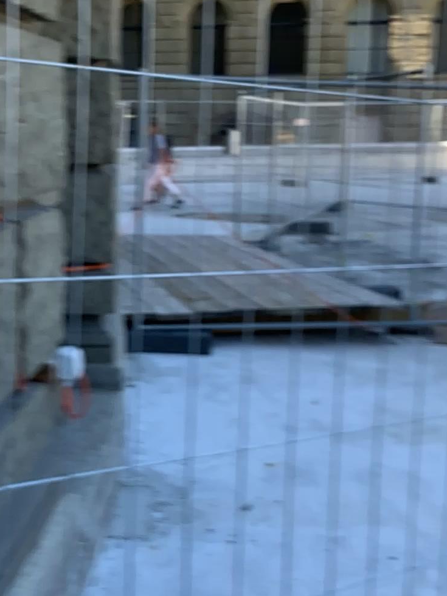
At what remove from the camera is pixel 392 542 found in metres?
3.99

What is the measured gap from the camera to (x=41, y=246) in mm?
2876

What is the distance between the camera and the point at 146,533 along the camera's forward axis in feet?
12.9

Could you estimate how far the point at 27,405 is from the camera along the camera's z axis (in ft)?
9.16

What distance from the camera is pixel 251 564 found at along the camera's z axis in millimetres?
3740

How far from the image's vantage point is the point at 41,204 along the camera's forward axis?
114 inches
